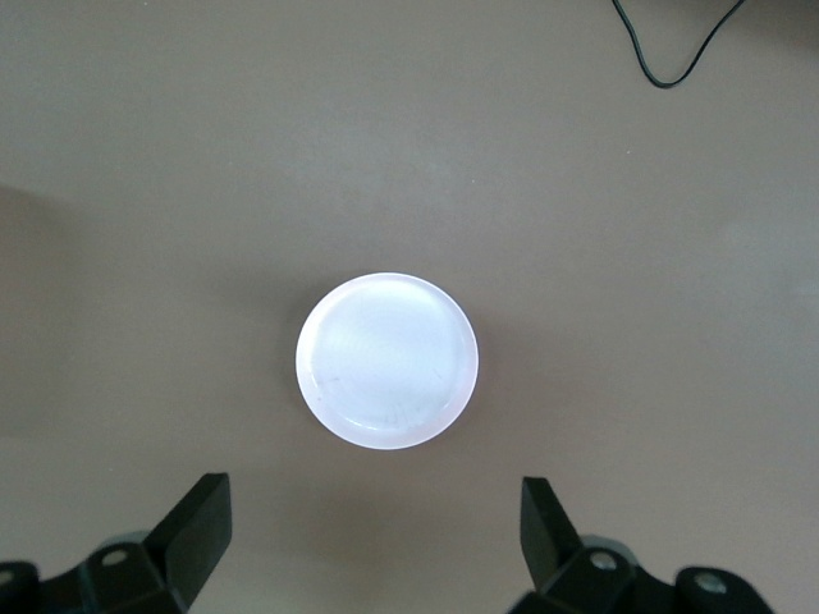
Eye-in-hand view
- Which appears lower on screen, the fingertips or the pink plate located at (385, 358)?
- the fingertips
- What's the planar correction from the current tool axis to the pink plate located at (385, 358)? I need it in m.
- left 0.014 m / down 0.033 m
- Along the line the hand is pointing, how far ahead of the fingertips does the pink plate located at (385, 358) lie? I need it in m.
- 0.353 m
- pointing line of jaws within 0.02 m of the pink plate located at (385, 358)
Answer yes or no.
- no
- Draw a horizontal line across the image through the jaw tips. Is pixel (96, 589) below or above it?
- below
